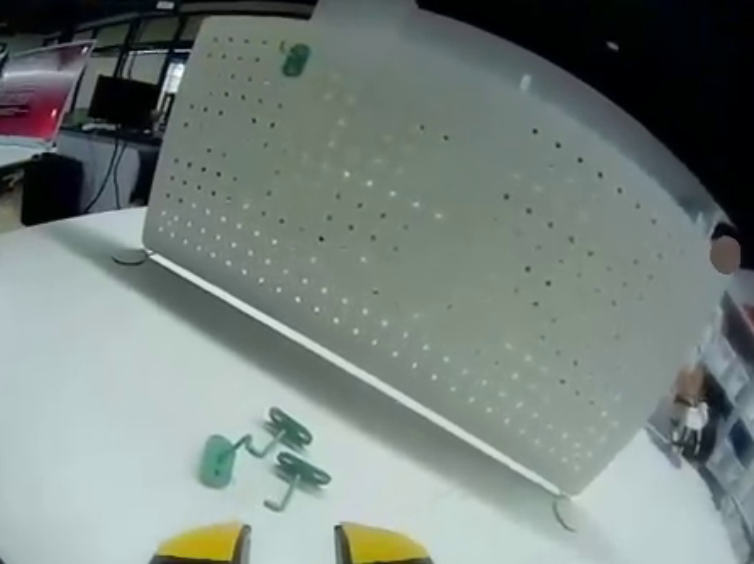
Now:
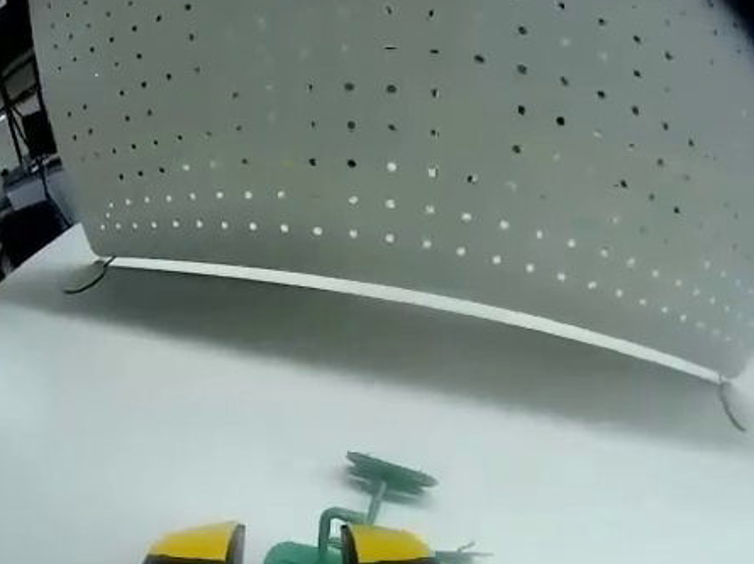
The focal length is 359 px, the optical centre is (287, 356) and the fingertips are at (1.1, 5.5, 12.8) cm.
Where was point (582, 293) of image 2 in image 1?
[464, 405]
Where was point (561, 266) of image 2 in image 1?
[454, 382]
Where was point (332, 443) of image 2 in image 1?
[276, 438]
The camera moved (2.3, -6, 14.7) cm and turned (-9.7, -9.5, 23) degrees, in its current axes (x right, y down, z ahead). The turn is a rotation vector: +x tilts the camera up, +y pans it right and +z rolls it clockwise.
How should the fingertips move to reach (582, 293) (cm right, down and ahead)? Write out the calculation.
Same point in image 1: (464, 405)
Lens distortion: too large to triangulate
Depth by eye ~ 18.7 cm
Right of the camera ~ 20.8 cm
Down from the camera ~ -4.4 cm
Offset = (right, down, depth) - fingertips = (20.8, -4.4, 18.7) - (1.1, 5.5, 12.8) = (19.7, -9.9, 5.9) cm
Is that point where the fingertips would close? no
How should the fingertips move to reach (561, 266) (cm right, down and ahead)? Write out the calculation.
Same point in image 1: (454, 382)
Lens distortion: too large to triangulate
Depth by eye ~ 18.4 cm
Right of the camera ~ 18.5 cm
Down from the camera ~ -6.0 cm
Offset = (right, down, depth) - fingertips = (18.5, -6.0, 18.4) - (1.1, 5.5, 12.8) = (17.4, -11.5, 5.6) cm
Is that point where the fingertips would close? no
